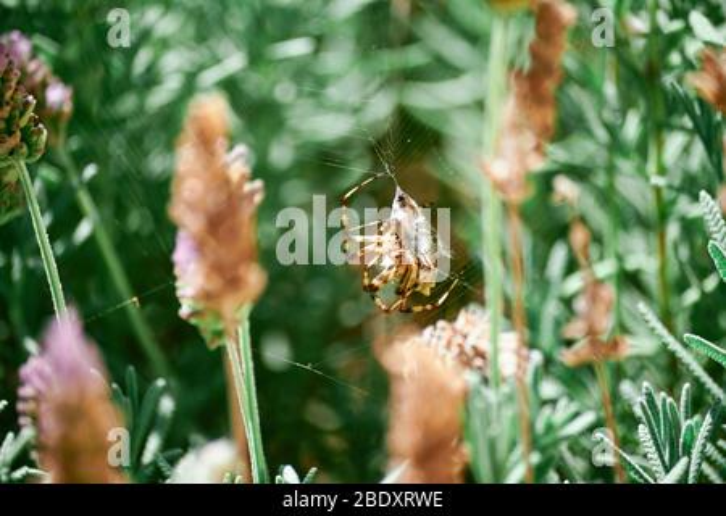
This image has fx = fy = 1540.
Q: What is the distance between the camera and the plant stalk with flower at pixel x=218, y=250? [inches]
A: 11.5 in.
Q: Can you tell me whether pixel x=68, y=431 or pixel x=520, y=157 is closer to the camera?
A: Pixel x=68, y=431.
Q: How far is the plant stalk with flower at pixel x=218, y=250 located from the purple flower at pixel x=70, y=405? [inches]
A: 1.9 in.
